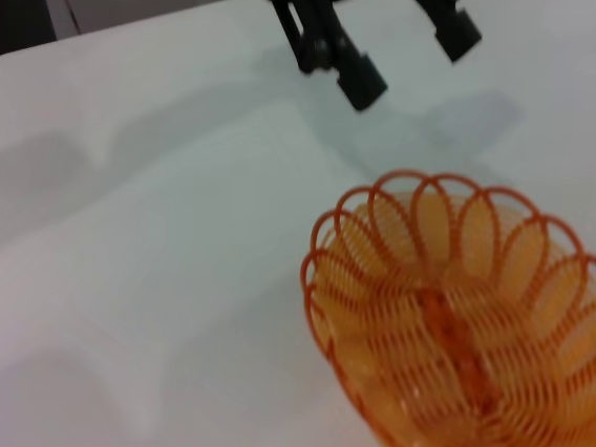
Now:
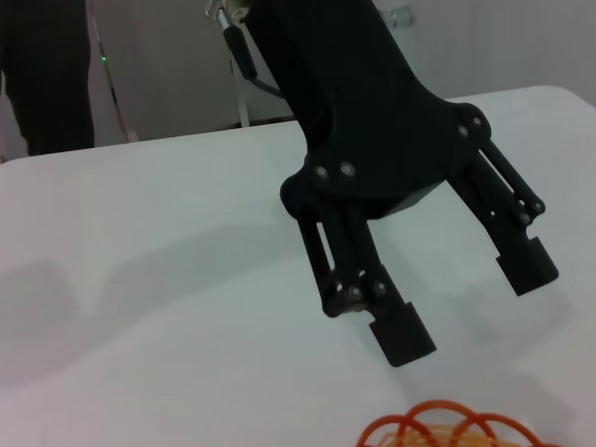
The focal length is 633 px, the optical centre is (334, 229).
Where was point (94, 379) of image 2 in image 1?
[115, 214]
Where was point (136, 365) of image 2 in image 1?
[149, 200]
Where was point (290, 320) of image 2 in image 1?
[276, 153]
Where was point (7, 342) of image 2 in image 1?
[34, 196]
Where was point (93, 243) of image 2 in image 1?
[92, 114]
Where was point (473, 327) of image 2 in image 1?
[436, 139]
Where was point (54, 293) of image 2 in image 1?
[65, 155]
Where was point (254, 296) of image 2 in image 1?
[242, 139]
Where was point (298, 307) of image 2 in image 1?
[282, 143]
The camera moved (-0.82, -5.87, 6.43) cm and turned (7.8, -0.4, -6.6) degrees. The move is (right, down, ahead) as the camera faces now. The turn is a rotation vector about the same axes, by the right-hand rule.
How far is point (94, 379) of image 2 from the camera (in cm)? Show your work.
Same point in image 1: (115, 214)
Lens distortion: small
With the camera's turn undone = (115, 214) rotated by (-7.8, 0.4, 6.6) degrees = (117, 275)
Disparity in y = 275 - 379 = -104 px
Pixels from centre = 275 - 229 = 46 px
Depth = (focal length · move down - pixels from centre · move ahead) / disparity = (633 · (-5.87) - 46 · 6.43) / (-104) = (-3715.71 - 295.78) / (-104) = -4011.49 / (-104) = 38.6 cm
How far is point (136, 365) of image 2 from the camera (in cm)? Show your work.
Same point in image 1: (149, 200)
Lens distortion: small
With the camera's turn undone = (149, 200) rotated by (-7.8, 0.4, 6.6) degrees = (153, 265)
Disparity in y = 265 - 365 = -100 px
Pixels from centre = 265 - 229 = 36 px
Depth = (focal length · move down - pixels from centre · move ahead) / disparity = (633 · (-5.87) - 36 · 6.43) / (-100) = (-3715.71 - 231.48) / (-100) = -3947.19 / (-100) = 39.5 cm
